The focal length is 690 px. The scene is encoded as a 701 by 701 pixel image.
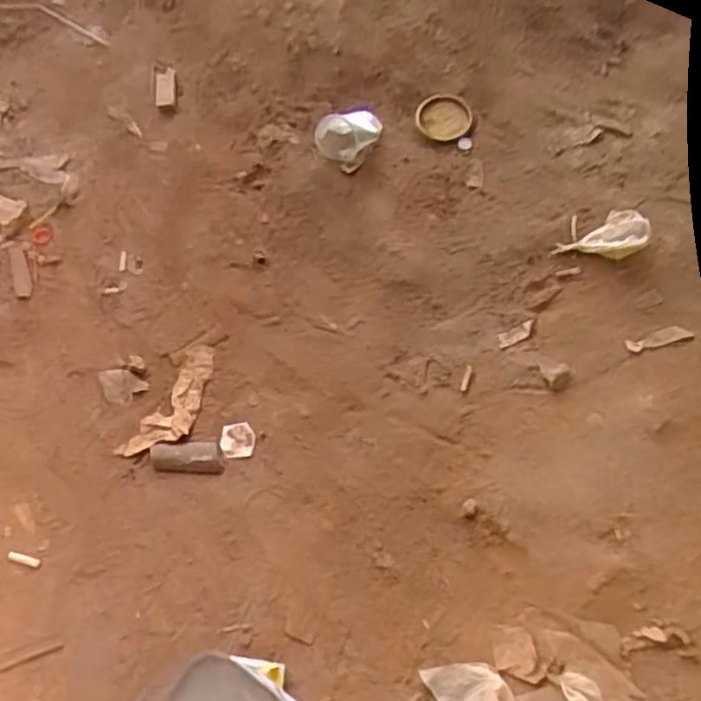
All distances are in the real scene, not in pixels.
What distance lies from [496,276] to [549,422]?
275 mm

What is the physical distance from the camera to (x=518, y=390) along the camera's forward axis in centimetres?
109.4

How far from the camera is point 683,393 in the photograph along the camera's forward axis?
1058 millimetres

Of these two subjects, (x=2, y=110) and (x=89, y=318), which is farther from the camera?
(x=2, y=110)

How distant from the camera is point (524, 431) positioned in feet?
3.471

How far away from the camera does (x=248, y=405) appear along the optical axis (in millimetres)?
1118

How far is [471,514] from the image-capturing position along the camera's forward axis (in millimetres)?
1000

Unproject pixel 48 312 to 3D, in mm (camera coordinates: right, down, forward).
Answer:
(-545, -68, 1244)

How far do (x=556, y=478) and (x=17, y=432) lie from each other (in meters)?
0.859

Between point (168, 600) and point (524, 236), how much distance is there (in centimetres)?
82.8

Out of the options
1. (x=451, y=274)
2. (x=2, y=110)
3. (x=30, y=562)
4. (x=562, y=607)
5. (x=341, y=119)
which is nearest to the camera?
(x=562, y=607)

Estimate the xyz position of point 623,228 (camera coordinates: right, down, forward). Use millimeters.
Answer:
(462, -207, 1169)

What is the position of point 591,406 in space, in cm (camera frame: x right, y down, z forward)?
(37.3, 8.6, 106.7)

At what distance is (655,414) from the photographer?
104.9 cm

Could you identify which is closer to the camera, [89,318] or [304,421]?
[304,421]

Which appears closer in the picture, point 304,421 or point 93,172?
point 304,421

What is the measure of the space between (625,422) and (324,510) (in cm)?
47.4

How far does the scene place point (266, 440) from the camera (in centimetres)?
108.3

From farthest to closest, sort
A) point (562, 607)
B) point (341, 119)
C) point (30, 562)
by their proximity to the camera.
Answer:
point (341, 119) > point (30, 562) > point (562, 607)

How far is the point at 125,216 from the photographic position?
53.95 inches

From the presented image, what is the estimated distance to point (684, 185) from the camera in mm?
1204

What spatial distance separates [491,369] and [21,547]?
0.775 m

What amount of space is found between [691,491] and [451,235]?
22.15 inches
